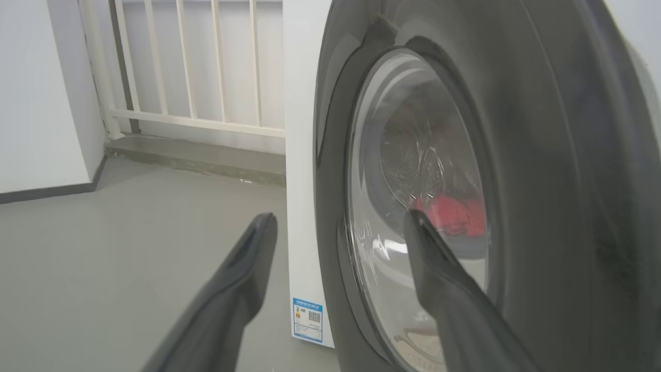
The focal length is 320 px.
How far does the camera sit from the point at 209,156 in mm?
1408

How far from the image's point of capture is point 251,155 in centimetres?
142.7

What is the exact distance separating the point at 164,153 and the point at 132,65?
38.2 centimetres

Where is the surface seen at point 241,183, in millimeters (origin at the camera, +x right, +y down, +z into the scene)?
(-362, -13, 1325)

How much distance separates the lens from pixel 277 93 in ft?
3.872

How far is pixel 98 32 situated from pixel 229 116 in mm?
592

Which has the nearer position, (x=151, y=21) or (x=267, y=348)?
(x=267, y=348)

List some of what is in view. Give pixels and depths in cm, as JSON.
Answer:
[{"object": "white railing", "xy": [185, 35], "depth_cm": 116.9}, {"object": "blue label", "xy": [307, 318], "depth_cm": 66.0}]

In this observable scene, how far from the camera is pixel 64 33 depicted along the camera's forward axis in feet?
3.419

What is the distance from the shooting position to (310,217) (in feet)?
1.786

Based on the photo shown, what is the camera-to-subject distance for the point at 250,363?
0.665m

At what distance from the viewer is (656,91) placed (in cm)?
32.3

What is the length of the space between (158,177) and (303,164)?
1103 mm

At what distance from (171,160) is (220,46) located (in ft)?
1.836

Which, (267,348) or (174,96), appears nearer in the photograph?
(267,348)

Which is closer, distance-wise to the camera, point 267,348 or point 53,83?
point 267,348

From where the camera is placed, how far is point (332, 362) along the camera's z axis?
2.155 ft

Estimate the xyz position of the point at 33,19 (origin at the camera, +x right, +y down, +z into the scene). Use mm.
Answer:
(-916, -511, 942)
